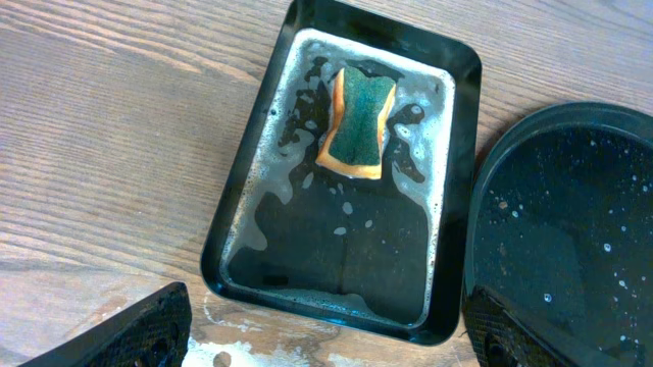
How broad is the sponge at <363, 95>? Close to 4.6cm.
